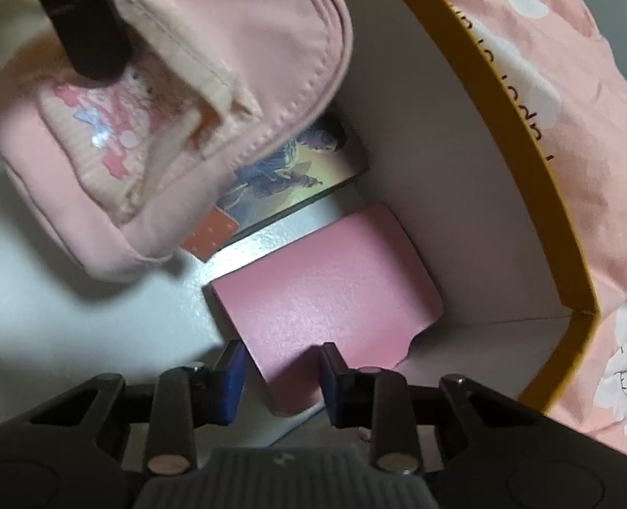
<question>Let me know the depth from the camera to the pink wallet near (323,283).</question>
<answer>Depth: 0.178 m.</answer>
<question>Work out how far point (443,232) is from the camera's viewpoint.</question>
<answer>It's 0.179 m away.</answer>
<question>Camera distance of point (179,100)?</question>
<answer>About 0.094 m.</answer>
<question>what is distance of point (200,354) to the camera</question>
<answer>The camera is 0.171 m from point (200,354).</answer>
